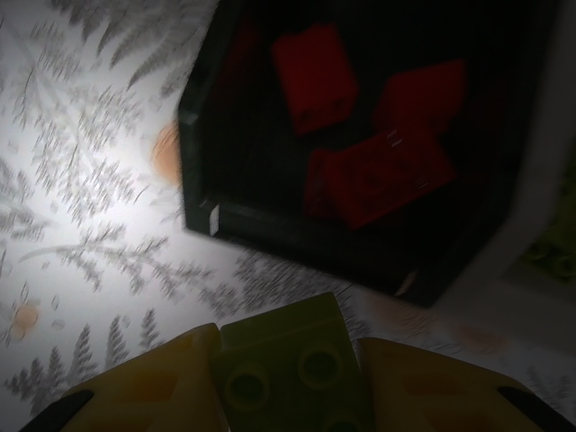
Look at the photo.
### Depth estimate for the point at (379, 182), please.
Depth: 149 millimetres.

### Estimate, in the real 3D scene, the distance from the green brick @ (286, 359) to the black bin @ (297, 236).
Roughly 80 millimetres in a straight line.

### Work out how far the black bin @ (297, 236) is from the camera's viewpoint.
It's roughly 153 millimetres from the lens.

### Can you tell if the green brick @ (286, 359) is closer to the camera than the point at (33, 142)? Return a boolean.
true

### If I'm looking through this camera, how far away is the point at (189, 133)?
I'd say 127 millimetres.

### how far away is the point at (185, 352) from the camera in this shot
Maybe 79 millimetres.

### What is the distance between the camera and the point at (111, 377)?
68 millimetres.

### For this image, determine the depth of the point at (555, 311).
Around 141 millimetres.

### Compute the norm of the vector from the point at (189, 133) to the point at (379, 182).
Roughly 79 millimetres in a straight line.

